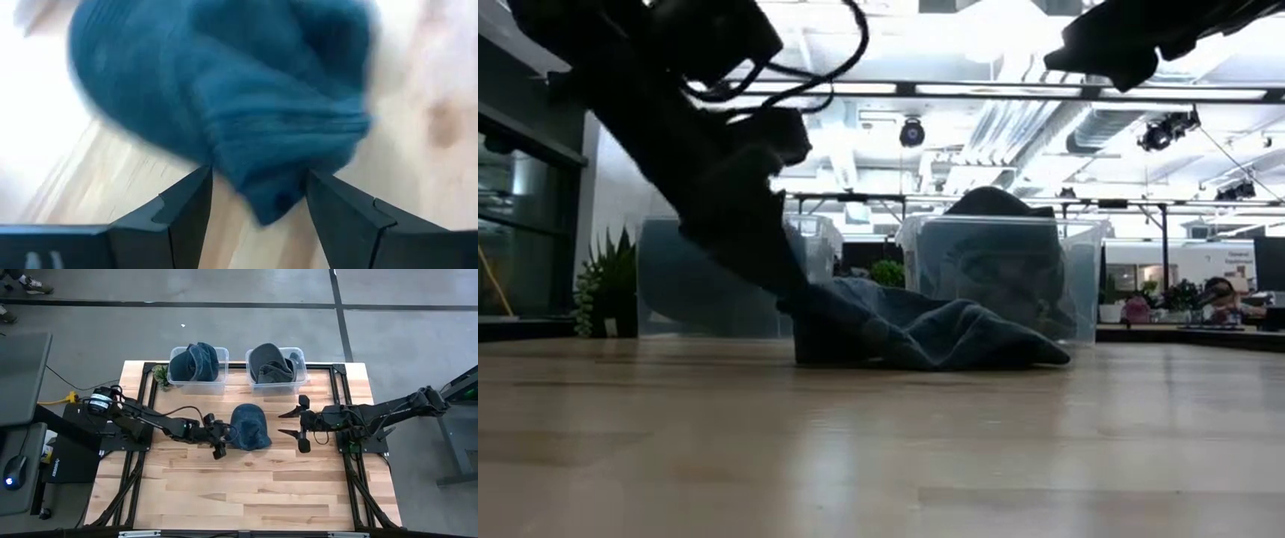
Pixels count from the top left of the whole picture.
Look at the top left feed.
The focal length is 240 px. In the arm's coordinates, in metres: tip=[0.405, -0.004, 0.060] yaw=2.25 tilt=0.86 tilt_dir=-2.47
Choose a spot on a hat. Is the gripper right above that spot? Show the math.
Hat: pixel (223, 104)
Spot straight below the gripper: (262, 182)
Gap right in the picture ≈ -0.018 m
Gap up in the picture ≈ 0.035 m
Picture right, in the arm's axes = (cos(yaw), sin(yaw)) = (cos(2.25), sin(2.25)) = (-0.628, 0.778)
Picture up, in the arm's axes = (-sin(yaw), cos(yaw)) = (-0.778, -0.628)
Move = gap right × picture right + gap up × picture up = -0.018 × (-0.628, 0.778) + 0.035 × (-0.778, -0.628) = (-0.016, -0.036) m
Goal = tip + move = (0.405, -0.004) + (-0.016, -0.036) = (0.389, -0.040) m
Length of the move = √((-0.016)² + (-0.036)²) = 0.039 m
Lined up (within 0.02 m)? 0.039 ≥ 0.02, so no
